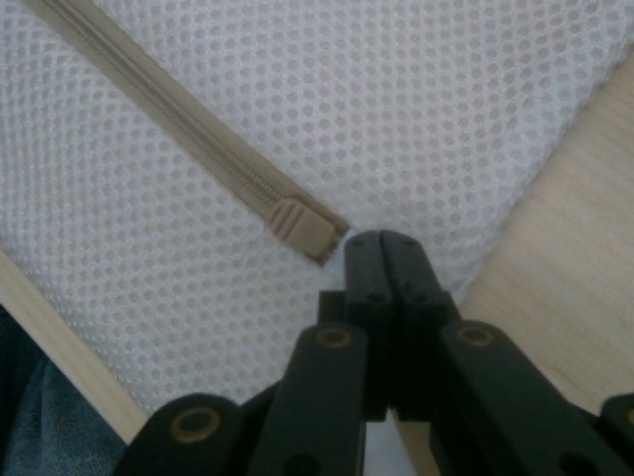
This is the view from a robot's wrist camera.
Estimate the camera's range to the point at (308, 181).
11.1 centimeters

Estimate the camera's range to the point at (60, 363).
13.0 centimeters

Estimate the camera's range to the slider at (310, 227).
10.9 centimeters

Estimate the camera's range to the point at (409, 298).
6.2 centimeters

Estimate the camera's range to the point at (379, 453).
9.1 centimeters

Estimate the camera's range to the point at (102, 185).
12.2 centimeters

